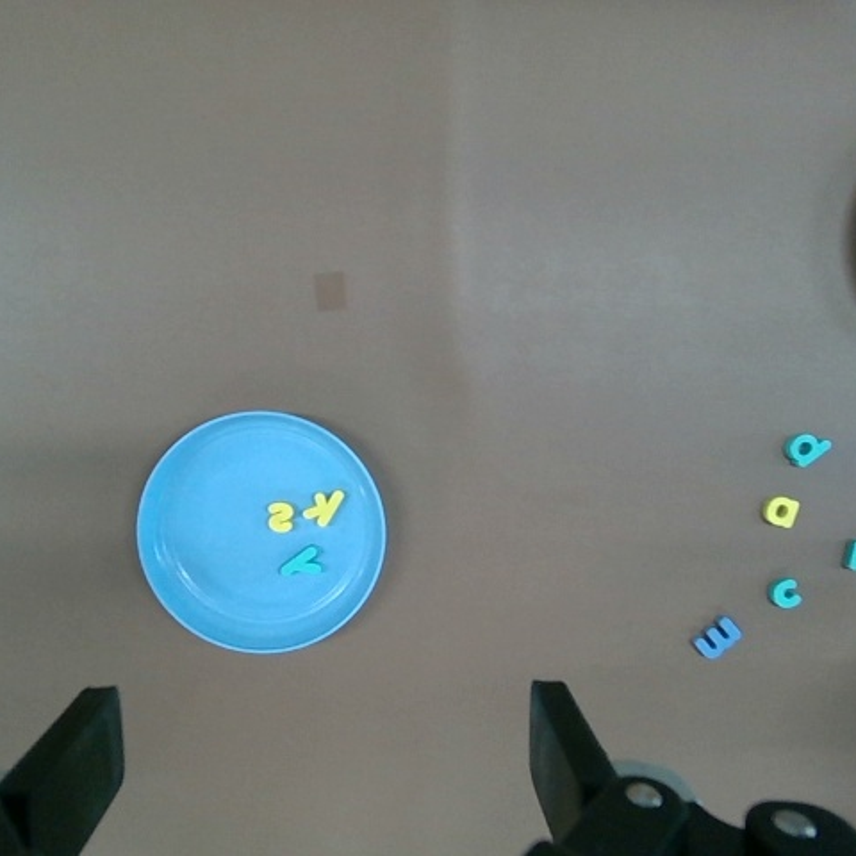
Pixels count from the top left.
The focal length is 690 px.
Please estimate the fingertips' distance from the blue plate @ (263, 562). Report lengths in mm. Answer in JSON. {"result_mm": 418}
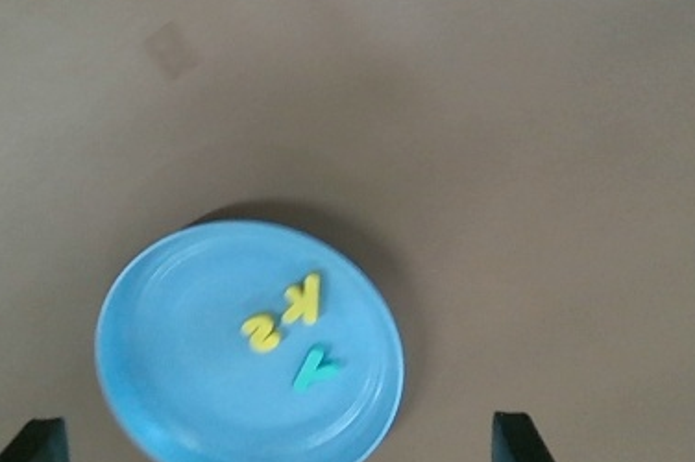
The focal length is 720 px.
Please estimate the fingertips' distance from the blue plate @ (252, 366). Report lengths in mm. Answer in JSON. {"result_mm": 322}
